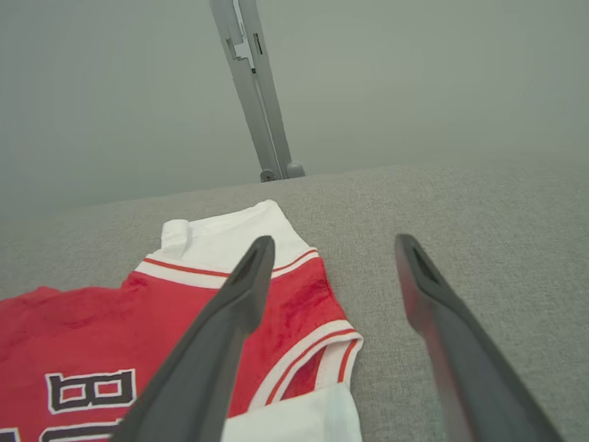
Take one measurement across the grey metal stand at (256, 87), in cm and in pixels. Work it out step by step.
Real size ≈ 7.0 cm
Edge pixels: (237, 93), (273, 83)
Apparent size = √((273 − 237)² + (93 − 83)²) = 37 px
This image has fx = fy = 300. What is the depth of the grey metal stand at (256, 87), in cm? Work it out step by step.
Distance from the camera = focal length × real size / apparent size = 300 × 7.0 / 37 = 56.8 cm
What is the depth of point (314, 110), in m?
0.576
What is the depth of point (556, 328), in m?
0.192
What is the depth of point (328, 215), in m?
0.307
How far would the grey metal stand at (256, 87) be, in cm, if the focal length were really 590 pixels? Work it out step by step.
Distance from the camera = focal length × real size / apparent size = 590 × 7.0 / 37 = 111.6 cm
